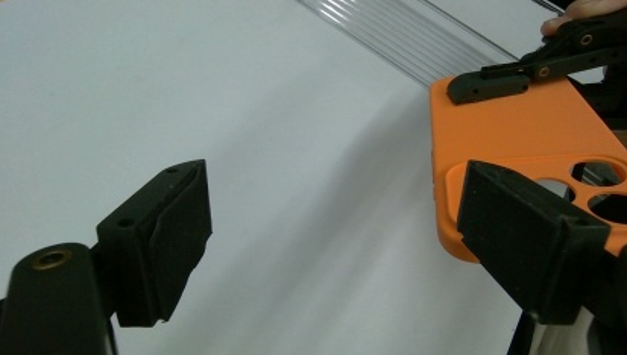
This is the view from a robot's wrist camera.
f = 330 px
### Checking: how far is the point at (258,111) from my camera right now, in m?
0.282 meters

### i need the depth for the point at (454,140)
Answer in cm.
16.5 centimeters

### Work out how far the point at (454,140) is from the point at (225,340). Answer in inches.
7.0 inches

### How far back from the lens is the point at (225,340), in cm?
20.4 centimeters

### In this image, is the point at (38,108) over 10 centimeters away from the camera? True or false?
true

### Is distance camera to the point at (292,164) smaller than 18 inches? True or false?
true

